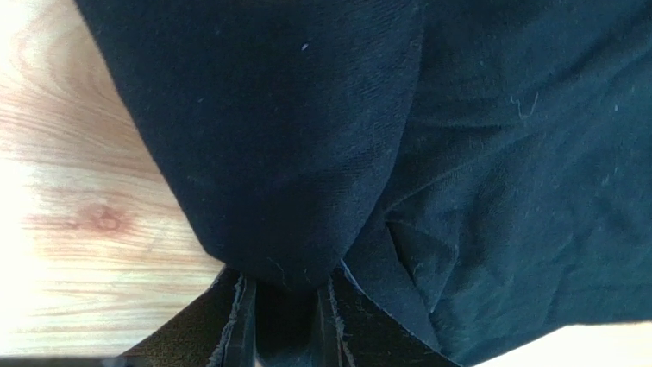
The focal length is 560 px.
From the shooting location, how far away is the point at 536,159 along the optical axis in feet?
0.614

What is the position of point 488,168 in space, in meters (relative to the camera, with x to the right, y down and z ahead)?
(0.052, -0.005, 0.184)

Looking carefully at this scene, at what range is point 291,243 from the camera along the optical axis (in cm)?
11.6

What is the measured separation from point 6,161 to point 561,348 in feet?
0.966

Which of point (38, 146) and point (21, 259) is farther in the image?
point (21, 259)

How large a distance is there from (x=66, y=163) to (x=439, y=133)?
104mm

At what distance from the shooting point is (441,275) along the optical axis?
21.0 cm

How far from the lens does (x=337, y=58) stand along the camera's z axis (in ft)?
0.329

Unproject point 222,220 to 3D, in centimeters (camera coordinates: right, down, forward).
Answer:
(-2.2, 0.8, 11.4)

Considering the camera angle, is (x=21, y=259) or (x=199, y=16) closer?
(x=199, y=16)

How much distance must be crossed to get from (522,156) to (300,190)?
3.88 inches

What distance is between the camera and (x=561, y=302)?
26.4 centimetres

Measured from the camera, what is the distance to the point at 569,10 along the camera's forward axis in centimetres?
15.1

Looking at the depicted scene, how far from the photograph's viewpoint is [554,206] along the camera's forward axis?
21.2 cm

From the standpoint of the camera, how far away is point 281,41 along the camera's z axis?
3.66 inches

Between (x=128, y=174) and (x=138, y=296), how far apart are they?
2.07 inches

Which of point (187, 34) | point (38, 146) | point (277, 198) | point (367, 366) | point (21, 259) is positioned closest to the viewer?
point (367, 366)

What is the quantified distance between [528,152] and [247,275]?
111 mm

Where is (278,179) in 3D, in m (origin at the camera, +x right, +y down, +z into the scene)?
(-0.010, -0.001, 0.112)

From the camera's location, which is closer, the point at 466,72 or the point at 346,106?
the point at 346,106

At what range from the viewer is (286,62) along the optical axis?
3.76 inches

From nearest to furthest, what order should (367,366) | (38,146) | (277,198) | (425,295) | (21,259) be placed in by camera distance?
1. (367,366)
2. (277,198)
3. (38,146)
4. (21,259)
5. (425,295)

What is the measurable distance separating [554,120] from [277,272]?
107 mm
